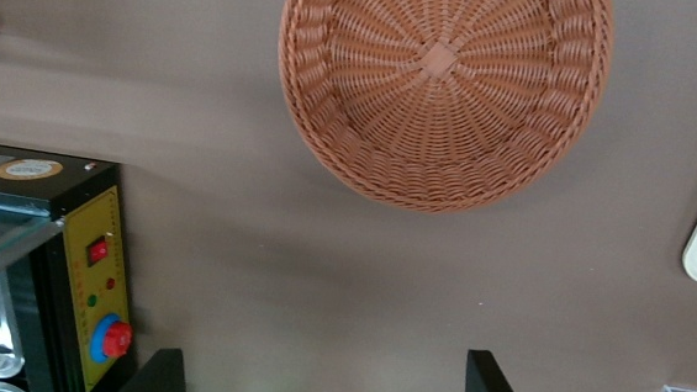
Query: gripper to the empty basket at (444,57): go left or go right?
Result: right
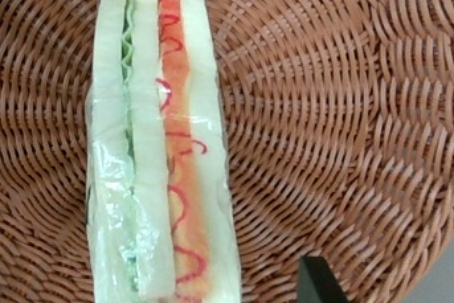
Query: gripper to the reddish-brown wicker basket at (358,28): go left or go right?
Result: right
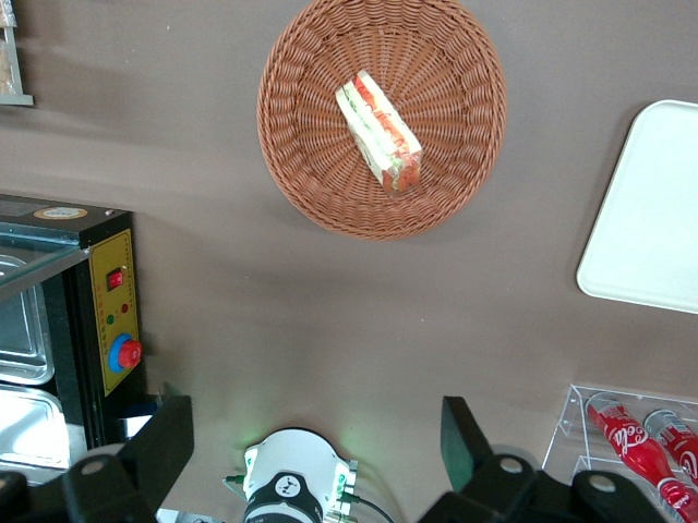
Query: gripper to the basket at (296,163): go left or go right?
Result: left
